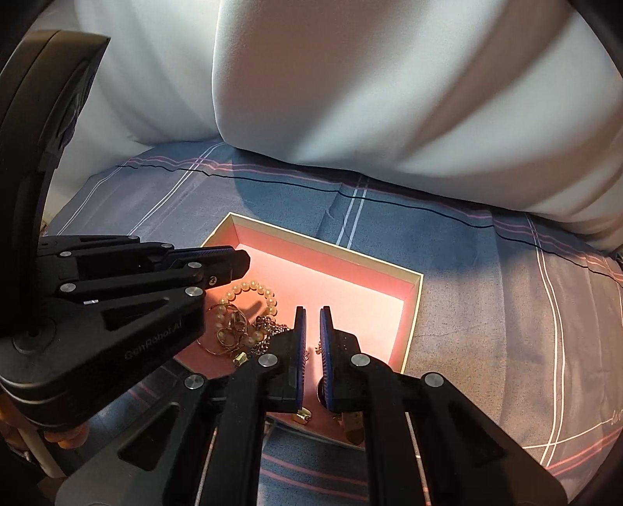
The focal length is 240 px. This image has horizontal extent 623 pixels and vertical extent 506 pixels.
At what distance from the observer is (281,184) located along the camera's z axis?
0.341 m

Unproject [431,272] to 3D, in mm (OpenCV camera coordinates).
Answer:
(134, 23, 242)

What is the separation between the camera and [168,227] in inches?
11.85

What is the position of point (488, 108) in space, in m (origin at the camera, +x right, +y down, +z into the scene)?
(0.159, -0.129, 0.141)

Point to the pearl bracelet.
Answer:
[254,286]

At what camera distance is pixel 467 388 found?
0.514ft

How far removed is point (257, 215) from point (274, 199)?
0.038 meters

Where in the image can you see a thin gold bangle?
[230,335]

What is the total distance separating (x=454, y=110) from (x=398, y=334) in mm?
206

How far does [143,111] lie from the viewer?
346 mm

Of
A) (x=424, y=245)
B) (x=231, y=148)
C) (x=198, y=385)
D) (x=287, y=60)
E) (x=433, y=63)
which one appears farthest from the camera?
(x=231, y=148)

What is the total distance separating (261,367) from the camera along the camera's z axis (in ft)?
0.248

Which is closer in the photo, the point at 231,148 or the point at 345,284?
the point at 345,284

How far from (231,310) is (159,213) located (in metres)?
0.228

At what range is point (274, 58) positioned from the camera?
138 mm

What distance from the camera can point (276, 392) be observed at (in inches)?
2.73

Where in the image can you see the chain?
(269,331)

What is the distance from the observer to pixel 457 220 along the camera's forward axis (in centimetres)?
28.3

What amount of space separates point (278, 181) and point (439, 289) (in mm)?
262

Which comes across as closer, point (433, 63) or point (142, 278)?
point (142, 278)
